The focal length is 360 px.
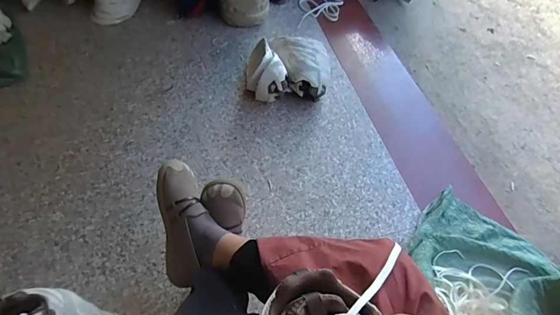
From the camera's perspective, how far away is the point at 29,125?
105.9cm

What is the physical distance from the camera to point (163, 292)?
2.582 ft

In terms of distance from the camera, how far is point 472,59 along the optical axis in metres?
1.482

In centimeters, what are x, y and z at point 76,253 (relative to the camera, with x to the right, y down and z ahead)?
(-46.5, 22.0, 83.3)

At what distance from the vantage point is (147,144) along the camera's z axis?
3.391ft

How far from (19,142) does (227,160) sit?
1.929ft

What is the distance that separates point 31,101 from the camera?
1112 mm

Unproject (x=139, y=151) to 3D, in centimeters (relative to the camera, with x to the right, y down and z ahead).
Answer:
(-39.2, -1.7, 101.7)

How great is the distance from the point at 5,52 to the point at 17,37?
0.332 feet

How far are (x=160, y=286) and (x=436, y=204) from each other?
702 millimetres

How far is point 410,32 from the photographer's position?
1.536 meters

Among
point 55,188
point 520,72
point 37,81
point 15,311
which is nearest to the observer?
point 15,311

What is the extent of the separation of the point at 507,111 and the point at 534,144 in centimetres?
14.7

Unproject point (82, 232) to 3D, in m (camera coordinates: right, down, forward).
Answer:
(-0.468, 0.178, 0.863)

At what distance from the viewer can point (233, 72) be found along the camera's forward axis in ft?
4.078

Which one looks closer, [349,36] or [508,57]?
[349,36]

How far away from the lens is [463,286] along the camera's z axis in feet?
2.647

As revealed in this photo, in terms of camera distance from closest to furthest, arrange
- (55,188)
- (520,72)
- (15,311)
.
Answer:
(15,311) → (55,188) → (520,72)

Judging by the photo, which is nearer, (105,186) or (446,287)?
(446,287)

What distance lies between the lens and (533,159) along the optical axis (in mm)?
1142

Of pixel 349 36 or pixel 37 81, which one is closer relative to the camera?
pixel 37 81

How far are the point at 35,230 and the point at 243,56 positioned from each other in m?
0.824

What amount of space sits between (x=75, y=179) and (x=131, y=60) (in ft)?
1.616
